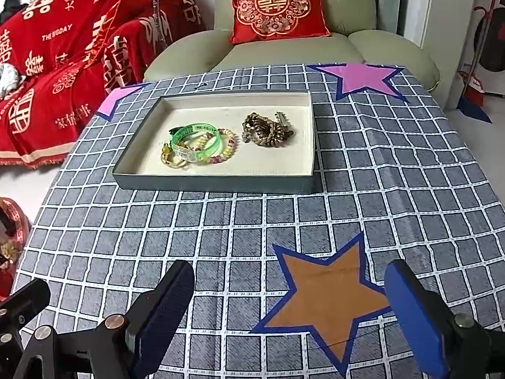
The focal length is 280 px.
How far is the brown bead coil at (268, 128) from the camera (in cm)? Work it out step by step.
Physical span ≈ 4.7 cm
Endpoints: (268, 117), (268, 147)
Apparent span = 147 - 117 = 30 px
Depth = focal length * physical span / apparent span = 280 * 4.7 / 30 = 43.9 cm
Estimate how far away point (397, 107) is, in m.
0.502
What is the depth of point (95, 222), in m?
0.334
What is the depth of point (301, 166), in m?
0.393
